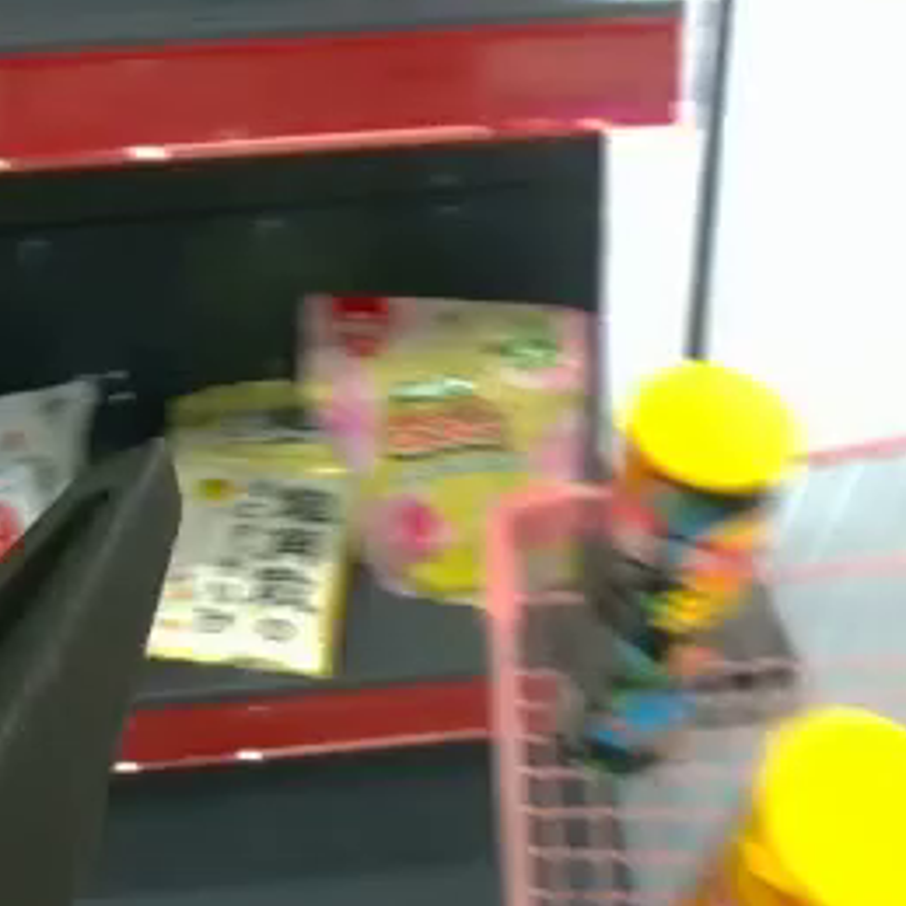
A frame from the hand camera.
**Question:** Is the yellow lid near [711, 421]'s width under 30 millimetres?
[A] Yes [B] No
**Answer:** [B]

